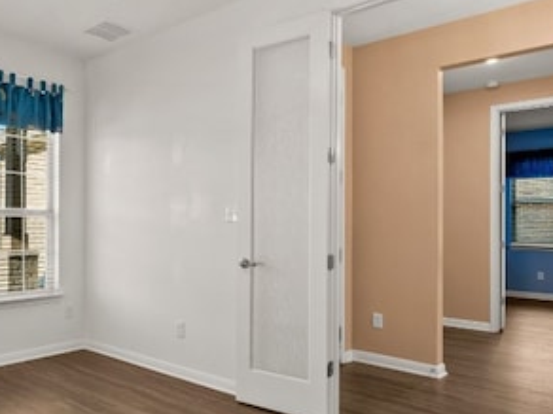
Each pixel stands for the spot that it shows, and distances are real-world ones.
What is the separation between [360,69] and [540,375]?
296 cm

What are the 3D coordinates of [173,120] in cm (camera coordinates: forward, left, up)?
(437, 85, 70)

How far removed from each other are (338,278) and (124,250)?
80.9 inches

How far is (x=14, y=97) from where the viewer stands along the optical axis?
423cm

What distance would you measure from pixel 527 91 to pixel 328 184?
4.34 metres

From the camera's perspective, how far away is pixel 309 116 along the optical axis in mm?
3510

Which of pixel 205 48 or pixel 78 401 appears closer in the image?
pixel 78 401

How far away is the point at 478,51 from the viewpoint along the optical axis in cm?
478

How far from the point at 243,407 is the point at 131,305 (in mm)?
1482

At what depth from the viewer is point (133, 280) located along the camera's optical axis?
4.57 m

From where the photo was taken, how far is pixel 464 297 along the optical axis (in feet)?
23.4

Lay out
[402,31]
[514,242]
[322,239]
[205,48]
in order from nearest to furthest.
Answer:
[322,239], [205,48], [402,31], [514,242]

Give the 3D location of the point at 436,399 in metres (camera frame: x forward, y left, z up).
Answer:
(4.09, -1.06, -1.34)

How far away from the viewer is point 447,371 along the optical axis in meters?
4.92

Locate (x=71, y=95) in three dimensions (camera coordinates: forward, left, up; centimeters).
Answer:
(484, 192, 105)

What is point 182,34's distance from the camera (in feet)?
14.3

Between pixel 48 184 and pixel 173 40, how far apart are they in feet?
5.59

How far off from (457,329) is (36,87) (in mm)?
5394

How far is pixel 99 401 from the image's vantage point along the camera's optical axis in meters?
3.46

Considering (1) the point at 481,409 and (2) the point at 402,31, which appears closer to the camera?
(1) the point at 481,409

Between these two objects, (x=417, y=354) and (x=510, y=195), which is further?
(x=510, y=195)

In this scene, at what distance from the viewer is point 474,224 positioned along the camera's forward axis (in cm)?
710

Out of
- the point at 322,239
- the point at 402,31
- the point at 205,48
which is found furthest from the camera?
the point at 402,31
